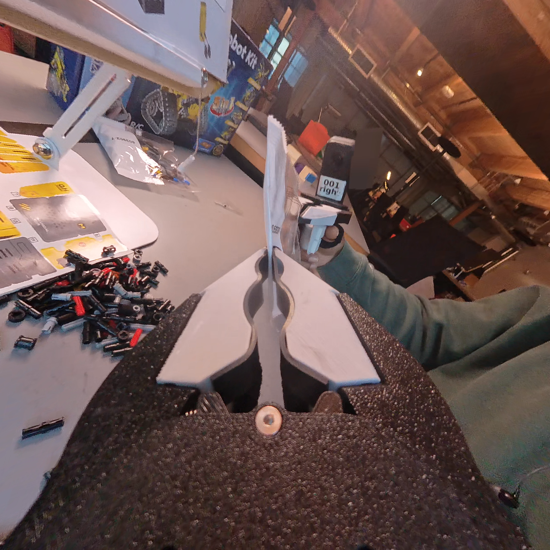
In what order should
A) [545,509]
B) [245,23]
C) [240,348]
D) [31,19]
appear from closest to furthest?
[240,348] < [31,19] < [545,509] < [245,23]

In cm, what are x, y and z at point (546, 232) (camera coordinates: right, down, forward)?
(571.6, -90.2, 486.0)

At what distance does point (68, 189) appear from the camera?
0.727 feet

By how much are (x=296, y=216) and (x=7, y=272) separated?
8.02 inches

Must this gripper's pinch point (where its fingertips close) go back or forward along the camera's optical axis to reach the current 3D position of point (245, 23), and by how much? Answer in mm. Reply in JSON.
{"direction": "forward", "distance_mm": 3950}

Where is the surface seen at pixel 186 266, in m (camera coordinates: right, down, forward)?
(-0.105, -0.010, 0.275)

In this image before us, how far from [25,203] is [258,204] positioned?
1.349 ft

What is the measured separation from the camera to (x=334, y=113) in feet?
13.844

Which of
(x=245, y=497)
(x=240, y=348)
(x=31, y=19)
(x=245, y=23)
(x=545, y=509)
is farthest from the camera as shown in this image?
(x=245, y=23)

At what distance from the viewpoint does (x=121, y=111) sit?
0.355 meters

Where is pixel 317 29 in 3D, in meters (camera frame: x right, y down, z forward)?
(0.810, -4.704, 4.424)

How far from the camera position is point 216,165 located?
1.790 feet

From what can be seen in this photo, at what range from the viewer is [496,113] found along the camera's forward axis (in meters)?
3.097

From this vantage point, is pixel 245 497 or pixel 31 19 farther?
pixel 31 19

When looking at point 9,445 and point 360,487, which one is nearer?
point 360,487

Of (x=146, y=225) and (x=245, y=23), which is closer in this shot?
(x=146, y=225)

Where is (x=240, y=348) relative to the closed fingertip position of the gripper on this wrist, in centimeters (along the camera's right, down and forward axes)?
(-1.1, 3.8, -7.9)

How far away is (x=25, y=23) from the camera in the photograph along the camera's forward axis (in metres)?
0.099

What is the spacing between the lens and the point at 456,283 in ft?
9.750

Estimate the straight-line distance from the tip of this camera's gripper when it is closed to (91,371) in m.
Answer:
0.147

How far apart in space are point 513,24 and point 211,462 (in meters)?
4.655

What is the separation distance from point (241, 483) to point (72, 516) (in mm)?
29

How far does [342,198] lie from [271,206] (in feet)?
0.863

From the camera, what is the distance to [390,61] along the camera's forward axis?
4.665 meters

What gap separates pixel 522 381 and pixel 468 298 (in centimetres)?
367.9

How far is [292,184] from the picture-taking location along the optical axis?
15.4 cm

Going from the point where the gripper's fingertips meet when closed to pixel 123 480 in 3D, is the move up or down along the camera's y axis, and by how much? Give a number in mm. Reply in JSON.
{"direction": "down", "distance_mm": 53}
